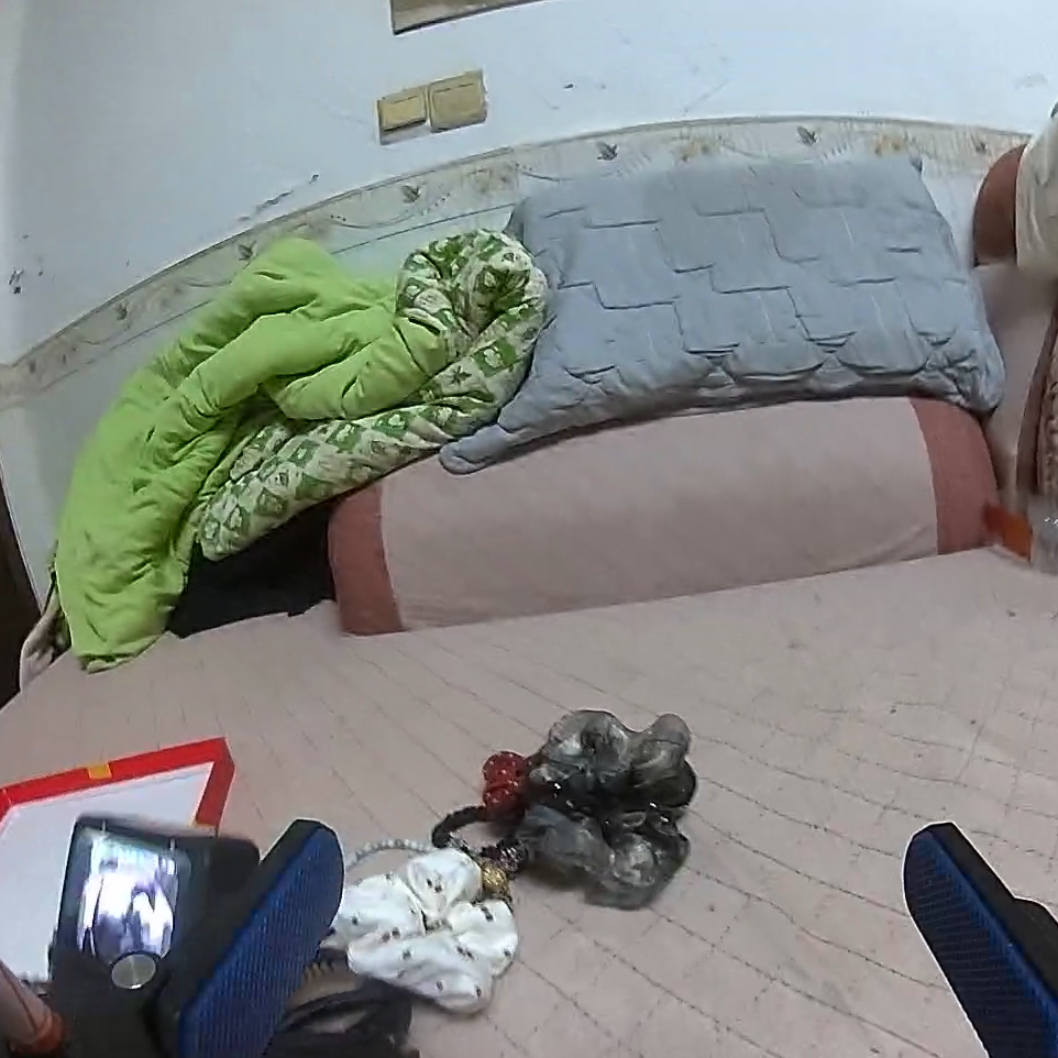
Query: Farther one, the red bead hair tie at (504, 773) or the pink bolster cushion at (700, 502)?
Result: pink bolster cushion
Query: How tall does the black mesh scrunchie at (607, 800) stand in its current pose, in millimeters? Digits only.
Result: 69
